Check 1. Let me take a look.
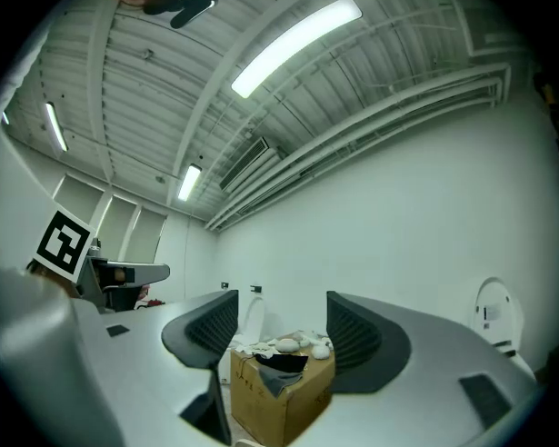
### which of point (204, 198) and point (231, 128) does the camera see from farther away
Point (204, 198).

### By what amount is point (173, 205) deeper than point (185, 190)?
Approximately 0.88 meters.

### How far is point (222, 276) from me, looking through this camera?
Approximately 2.85 meters.

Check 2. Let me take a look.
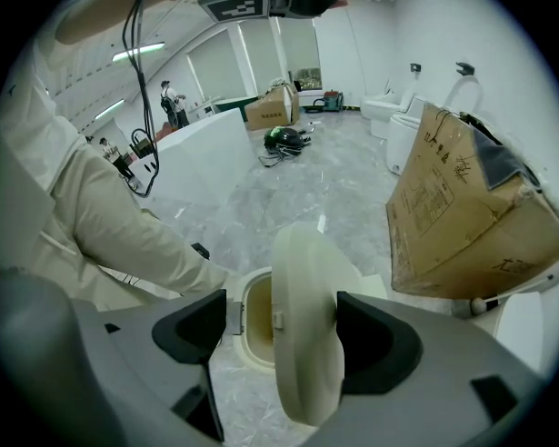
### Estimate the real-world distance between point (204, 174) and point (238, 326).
Approximately 0.95 meters.

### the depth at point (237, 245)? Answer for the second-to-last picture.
Approximately 2.76 meters.

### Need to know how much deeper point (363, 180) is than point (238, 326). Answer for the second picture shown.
Approximately 0.73 meters.

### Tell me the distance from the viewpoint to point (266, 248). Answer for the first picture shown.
Approximately 2.06 meters.

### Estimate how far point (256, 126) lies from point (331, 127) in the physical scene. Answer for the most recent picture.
Approximately 1.25 meters.

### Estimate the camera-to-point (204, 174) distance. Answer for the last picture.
Approximately 0.86 meters.

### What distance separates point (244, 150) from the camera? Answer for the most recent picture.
Approximately 1.18 meters.

